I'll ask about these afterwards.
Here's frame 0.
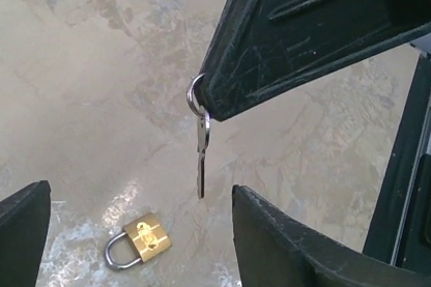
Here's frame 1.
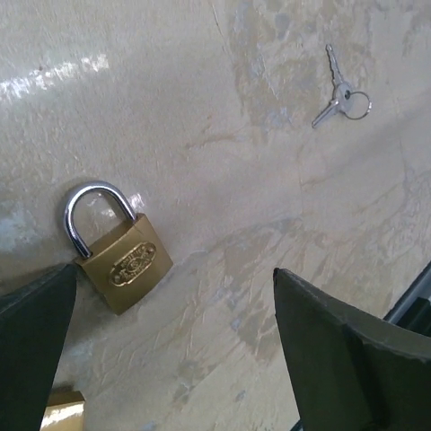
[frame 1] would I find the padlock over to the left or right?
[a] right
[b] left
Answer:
b
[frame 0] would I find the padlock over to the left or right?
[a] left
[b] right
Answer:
a
